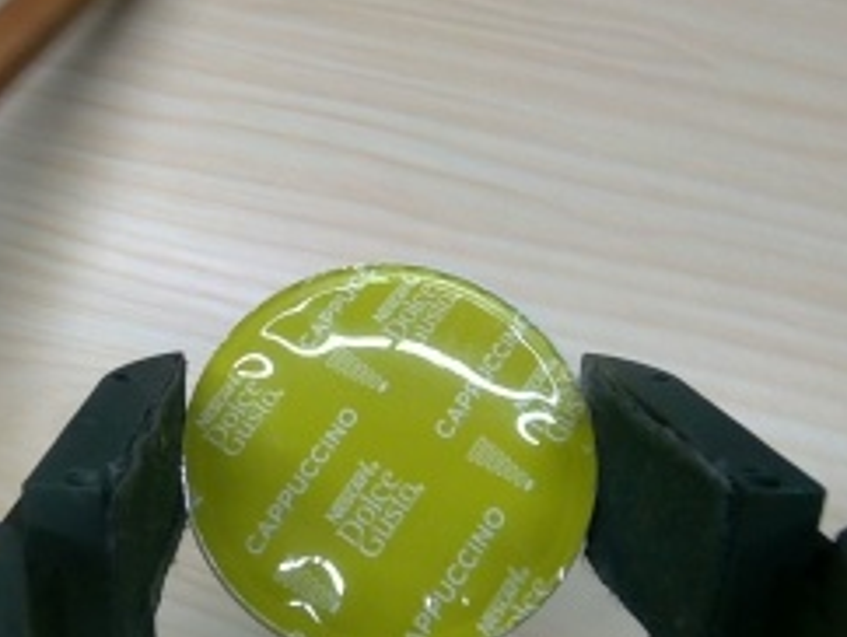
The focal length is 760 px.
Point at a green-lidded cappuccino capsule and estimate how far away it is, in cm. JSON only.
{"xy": [393, 463], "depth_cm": 8.8}
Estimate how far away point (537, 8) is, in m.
0.25
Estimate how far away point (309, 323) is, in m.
0.09
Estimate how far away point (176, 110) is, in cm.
23.7
